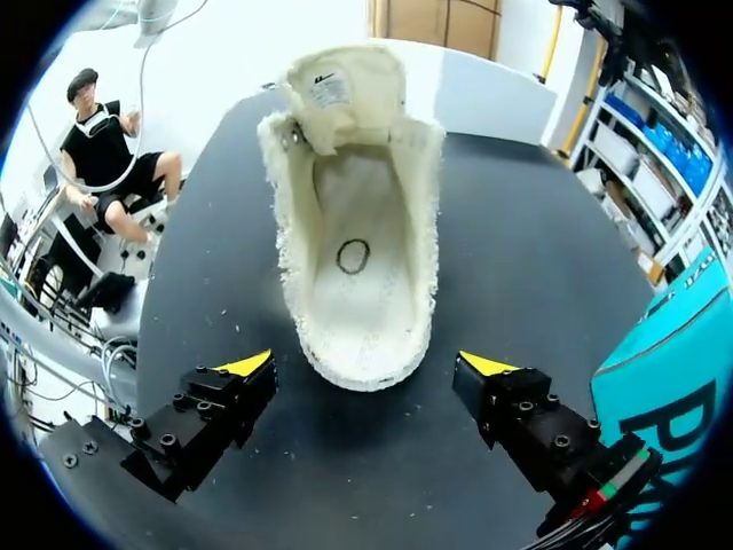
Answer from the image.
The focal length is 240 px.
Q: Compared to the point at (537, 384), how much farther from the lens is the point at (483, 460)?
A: 0.042 metres
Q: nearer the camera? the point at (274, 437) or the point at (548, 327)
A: the point at (274, 437)
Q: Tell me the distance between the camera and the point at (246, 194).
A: 0.219 metres
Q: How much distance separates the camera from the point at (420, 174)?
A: 0.120 metres
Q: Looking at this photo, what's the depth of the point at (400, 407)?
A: 0.125 metres
